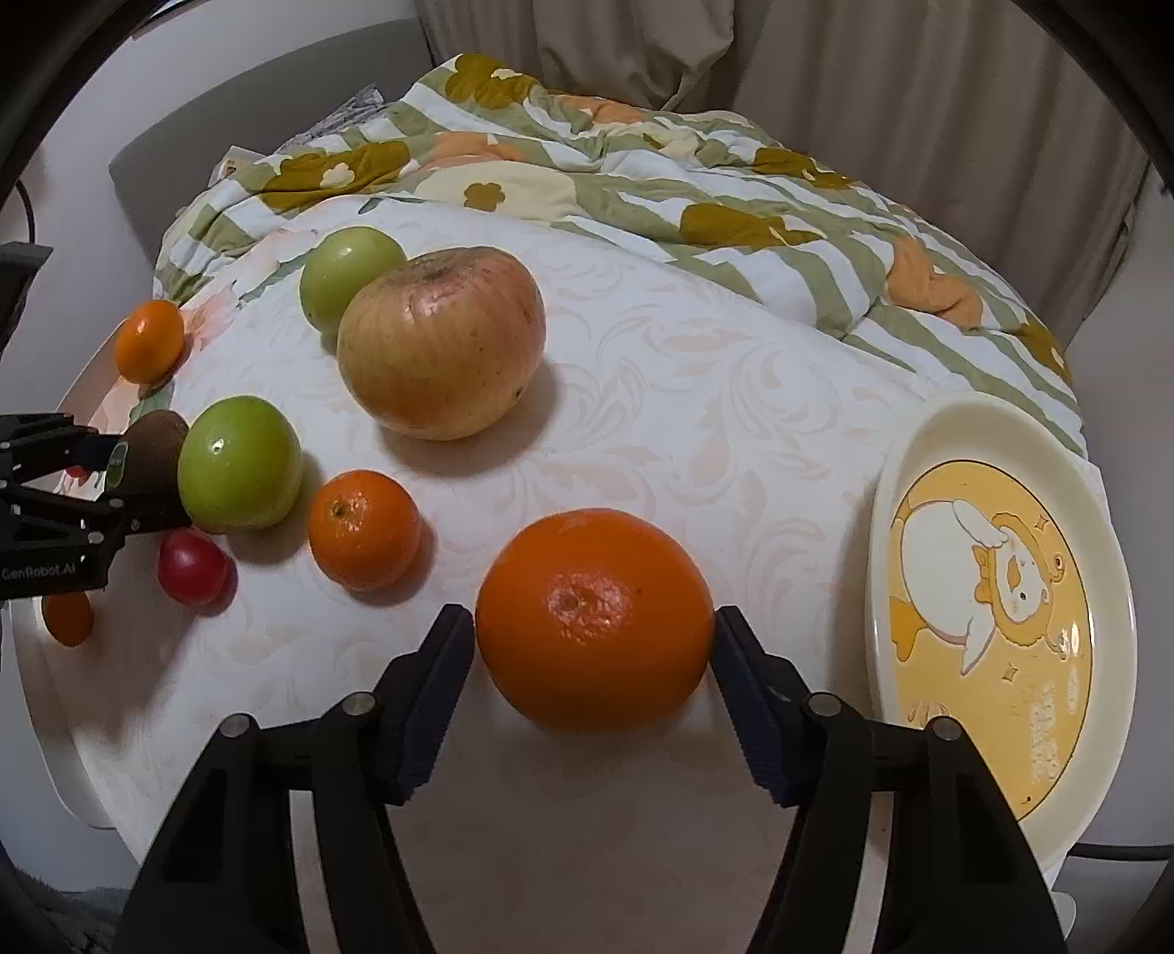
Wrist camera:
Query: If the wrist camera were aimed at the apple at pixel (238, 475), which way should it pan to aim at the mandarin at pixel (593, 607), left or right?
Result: Right
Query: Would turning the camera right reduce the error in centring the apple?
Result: No
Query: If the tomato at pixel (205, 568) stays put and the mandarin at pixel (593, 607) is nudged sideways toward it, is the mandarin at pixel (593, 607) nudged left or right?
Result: Left
